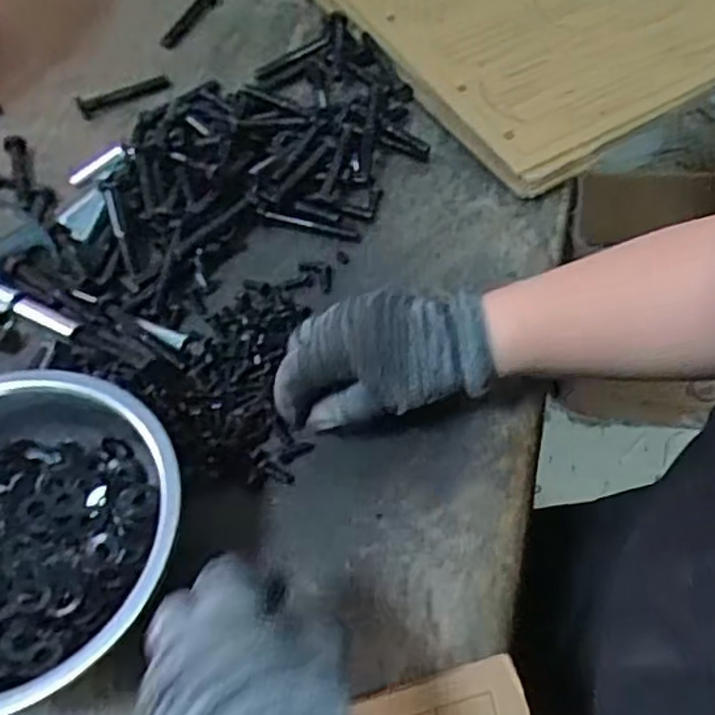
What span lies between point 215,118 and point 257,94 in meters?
0.042

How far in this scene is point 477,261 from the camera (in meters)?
0.526

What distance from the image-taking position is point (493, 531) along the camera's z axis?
407mm

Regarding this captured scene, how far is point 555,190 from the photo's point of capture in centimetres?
54.7

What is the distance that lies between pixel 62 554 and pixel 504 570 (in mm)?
246

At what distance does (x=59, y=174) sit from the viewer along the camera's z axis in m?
0.653

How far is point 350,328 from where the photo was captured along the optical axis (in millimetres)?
409

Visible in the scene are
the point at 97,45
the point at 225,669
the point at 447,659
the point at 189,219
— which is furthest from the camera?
the point at 97,45

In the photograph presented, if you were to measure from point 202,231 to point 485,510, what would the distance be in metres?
0.288

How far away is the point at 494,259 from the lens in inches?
20.60

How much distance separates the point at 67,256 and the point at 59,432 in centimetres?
16.9

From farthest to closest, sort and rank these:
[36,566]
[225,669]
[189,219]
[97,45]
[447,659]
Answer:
[97,45], [189,219], [36,566], [447,659], [225,669]

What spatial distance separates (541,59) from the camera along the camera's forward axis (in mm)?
618

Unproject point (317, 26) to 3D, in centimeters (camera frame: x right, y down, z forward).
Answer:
(-3.0, -30.2, 71.9)

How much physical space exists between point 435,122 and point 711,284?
30.8 cm

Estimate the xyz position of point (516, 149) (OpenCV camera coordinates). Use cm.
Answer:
(12.2, -15.5, 55.2)

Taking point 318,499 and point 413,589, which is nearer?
point 413,589

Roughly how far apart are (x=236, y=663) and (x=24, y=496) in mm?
240

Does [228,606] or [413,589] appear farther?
[413,589]

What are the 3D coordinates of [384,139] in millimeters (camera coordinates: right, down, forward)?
(25, -170, 598)

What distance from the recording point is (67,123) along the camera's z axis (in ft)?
2.247

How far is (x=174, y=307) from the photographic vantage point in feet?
1.753
